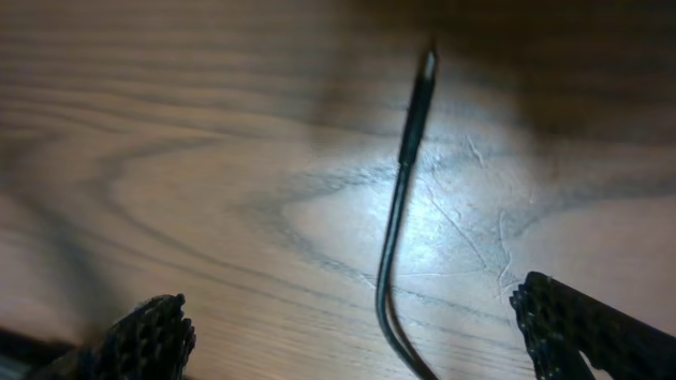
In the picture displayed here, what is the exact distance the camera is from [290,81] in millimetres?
133

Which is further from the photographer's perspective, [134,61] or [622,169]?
[134,61]

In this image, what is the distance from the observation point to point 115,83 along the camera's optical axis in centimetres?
16.1

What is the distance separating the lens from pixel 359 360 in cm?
18.5

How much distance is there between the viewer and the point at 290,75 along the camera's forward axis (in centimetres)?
13.2

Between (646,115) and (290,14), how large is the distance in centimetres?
11.7

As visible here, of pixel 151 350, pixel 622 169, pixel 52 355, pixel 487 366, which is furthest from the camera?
pixel 52 355

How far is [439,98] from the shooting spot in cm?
11.8

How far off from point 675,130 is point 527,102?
4.0cm

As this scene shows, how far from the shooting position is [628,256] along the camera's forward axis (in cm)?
11.9

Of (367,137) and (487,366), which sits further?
(487,366)

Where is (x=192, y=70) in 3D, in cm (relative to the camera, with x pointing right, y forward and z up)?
(-6.1, 14.5, 5.0)

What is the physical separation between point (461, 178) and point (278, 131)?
0.075 m

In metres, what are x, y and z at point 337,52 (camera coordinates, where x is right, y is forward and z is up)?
(0.000, 0.123, 0.049)

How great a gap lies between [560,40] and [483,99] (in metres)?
0.026

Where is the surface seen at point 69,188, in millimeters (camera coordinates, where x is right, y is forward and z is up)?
(-161, 206, 1)

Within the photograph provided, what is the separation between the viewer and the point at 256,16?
0.127m

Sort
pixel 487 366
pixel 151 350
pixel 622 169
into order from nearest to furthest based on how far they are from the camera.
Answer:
pixel 151 350 → pixel 622 169 → pixel 487 366

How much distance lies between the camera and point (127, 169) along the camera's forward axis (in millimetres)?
183

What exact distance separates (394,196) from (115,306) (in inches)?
8.81

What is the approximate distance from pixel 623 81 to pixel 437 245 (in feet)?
0.264

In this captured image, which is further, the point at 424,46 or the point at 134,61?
the point at 134,61

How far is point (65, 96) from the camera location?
0.576ft
